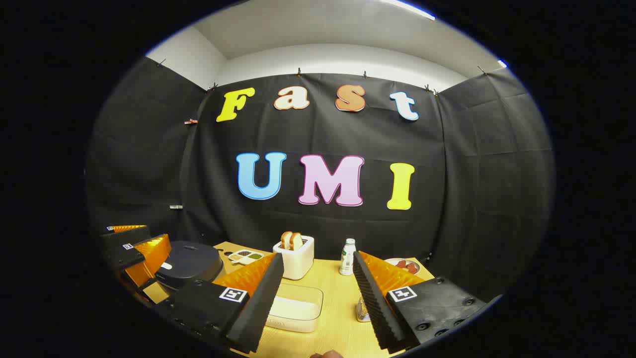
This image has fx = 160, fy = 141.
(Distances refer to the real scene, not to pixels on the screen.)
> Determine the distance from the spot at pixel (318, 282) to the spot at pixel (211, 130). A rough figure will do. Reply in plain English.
Just about 1281 mm.
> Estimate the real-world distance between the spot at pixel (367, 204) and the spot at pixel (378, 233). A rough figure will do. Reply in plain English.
It's about 217 mm.
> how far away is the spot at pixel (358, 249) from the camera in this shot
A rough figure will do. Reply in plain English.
It's about 842 mm away.
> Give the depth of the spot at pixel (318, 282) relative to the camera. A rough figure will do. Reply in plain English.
Approximately 546 mm.
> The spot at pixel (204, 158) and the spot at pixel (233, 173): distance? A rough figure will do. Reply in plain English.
approx 274 mm
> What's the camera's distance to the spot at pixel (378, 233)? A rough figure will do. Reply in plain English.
Estimated at 843 mm.
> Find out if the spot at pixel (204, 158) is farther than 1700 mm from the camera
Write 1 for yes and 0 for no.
0
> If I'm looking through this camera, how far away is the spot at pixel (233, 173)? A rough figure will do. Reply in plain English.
Roughly 905 mm from the viewpoint.
